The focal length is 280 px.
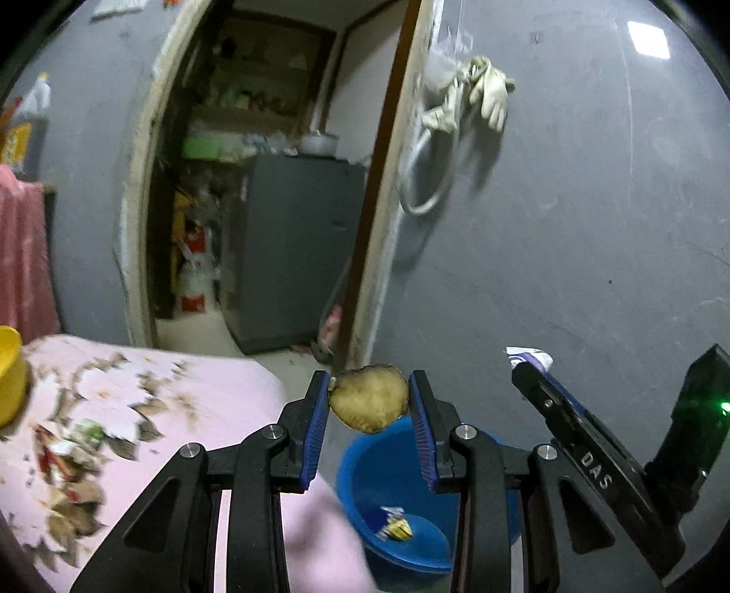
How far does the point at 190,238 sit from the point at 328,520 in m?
1.507

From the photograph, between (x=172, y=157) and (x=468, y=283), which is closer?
(x=468, y=283)

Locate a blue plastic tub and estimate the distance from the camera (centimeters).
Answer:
(388,483), 43.5 centimeters

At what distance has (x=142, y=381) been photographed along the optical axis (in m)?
0.207

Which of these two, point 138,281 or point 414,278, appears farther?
point 414,278

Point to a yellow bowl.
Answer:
(11, 373)

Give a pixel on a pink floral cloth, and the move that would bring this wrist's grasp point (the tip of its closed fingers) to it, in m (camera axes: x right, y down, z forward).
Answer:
(151, 410), offset (-0.195, 0.059, 0.055)

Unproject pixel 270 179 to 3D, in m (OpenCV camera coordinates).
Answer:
(-0.343, -0.462, 0.890)

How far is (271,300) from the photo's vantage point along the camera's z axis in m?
1.099

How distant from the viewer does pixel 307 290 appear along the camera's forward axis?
117.3cm

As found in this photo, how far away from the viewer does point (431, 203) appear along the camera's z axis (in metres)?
0.743

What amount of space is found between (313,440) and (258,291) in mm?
1059

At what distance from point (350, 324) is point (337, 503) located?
2.620 feet

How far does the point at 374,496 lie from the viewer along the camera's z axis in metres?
0.432

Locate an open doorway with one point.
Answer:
(273, 205)

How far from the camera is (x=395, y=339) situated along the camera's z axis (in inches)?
39.32

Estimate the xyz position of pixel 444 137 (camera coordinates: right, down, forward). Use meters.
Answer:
(0.227, -0.495, 0.682)

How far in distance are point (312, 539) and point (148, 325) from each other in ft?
2.262

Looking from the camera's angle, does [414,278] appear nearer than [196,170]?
Yes

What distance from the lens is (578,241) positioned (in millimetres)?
466

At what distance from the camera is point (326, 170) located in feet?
3.308

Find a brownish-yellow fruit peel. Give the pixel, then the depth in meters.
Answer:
(369, 398), 0.107 meters
